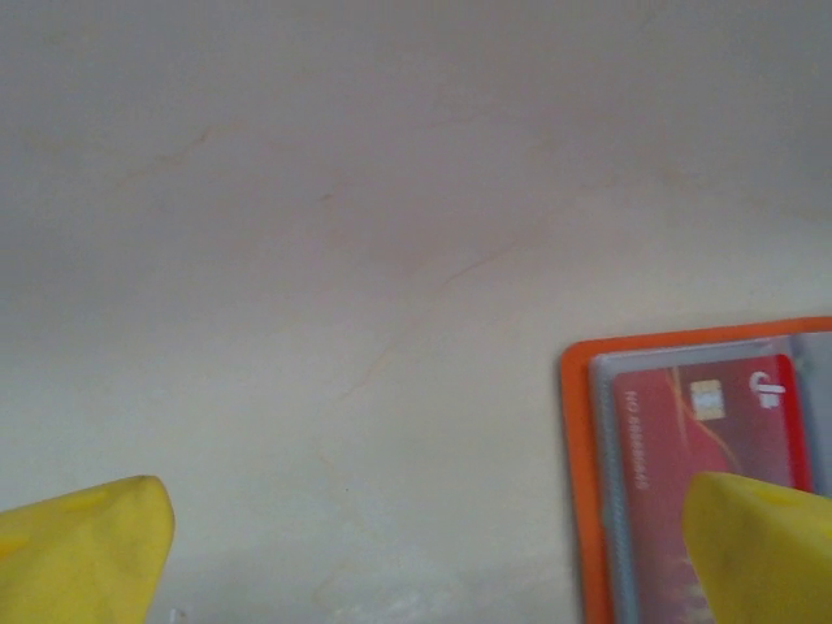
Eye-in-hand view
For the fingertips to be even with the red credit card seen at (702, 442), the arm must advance 5.2 cm.
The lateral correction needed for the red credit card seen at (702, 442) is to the right.
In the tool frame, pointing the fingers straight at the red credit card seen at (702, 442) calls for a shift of 8.4 cm to the right and 3.0 cm down.
